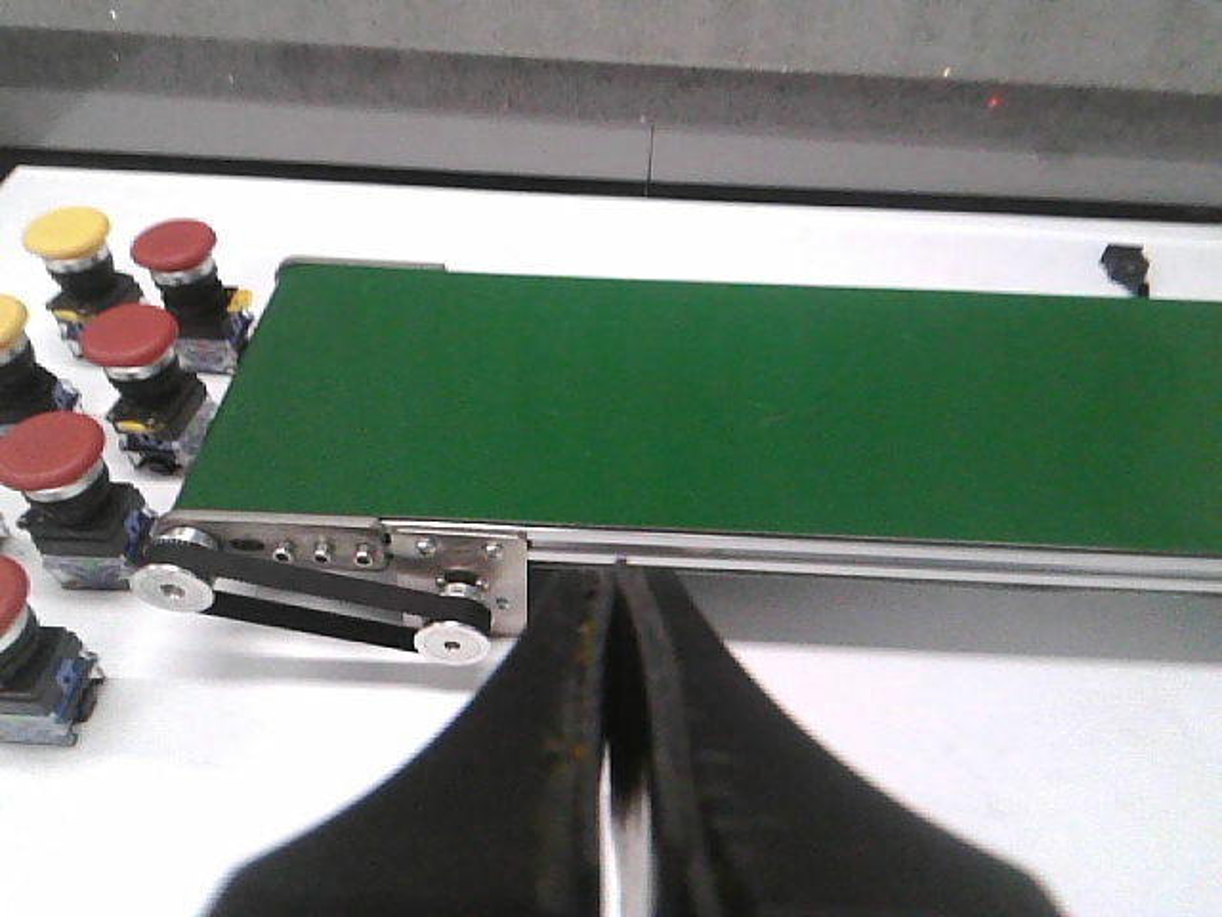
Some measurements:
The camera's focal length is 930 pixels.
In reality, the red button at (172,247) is four centimetres wide.
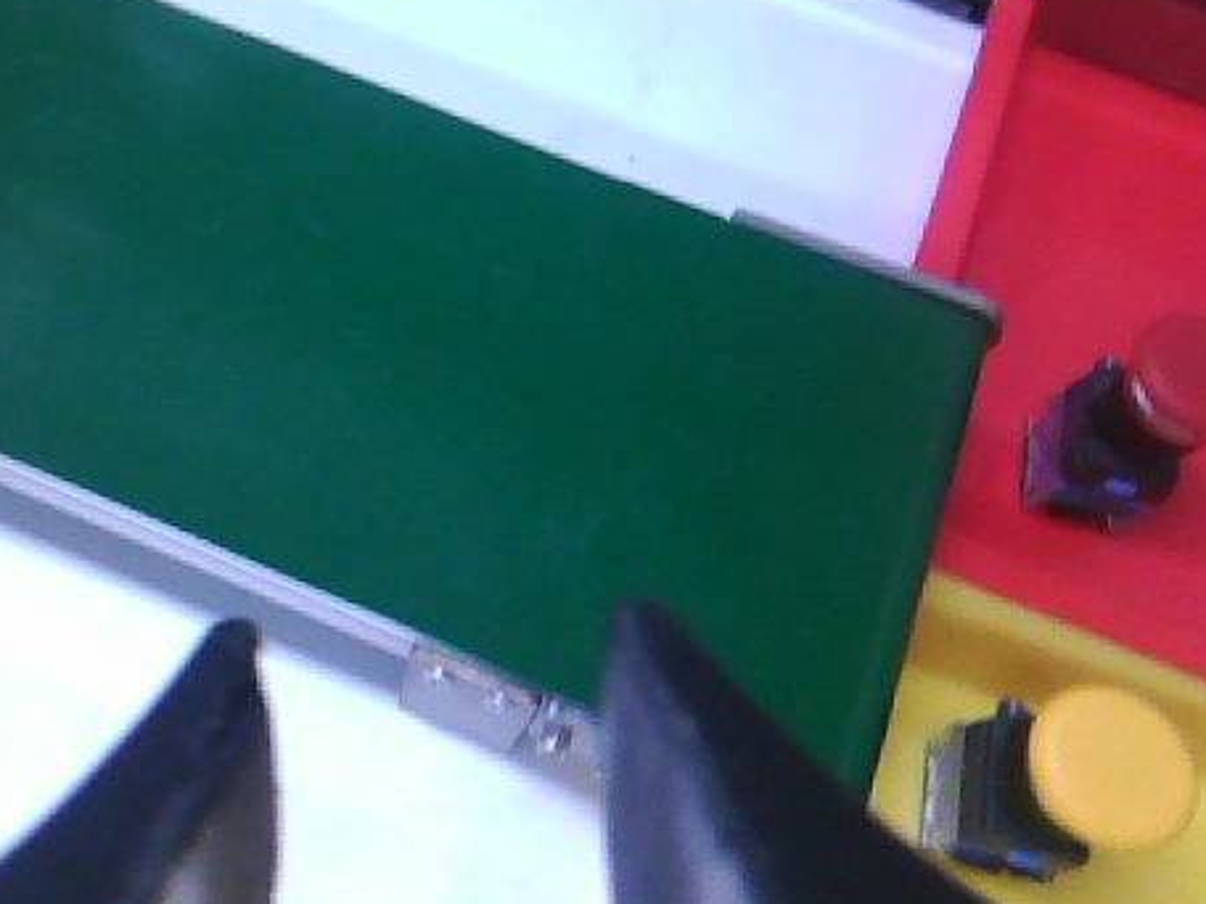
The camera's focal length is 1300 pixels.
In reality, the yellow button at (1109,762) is four centimetres wide.
